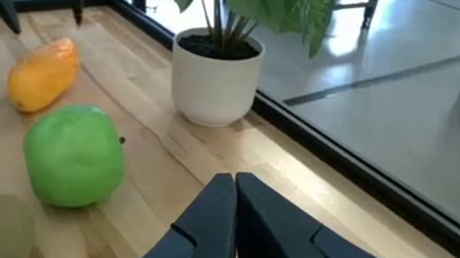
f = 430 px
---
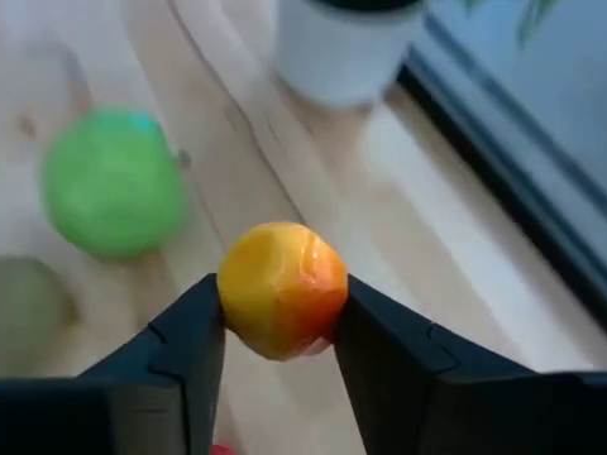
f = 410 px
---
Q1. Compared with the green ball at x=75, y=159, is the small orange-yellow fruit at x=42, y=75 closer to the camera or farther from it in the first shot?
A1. farther

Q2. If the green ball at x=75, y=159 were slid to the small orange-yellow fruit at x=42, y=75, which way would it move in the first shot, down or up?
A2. up

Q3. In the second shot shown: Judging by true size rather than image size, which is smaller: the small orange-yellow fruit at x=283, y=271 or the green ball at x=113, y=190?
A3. the small orange-yellow fruit

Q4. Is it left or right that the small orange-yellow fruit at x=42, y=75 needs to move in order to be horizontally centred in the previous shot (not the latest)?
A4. right

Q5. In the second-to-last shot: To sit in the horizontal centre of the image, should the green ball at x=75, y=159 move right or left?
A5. right

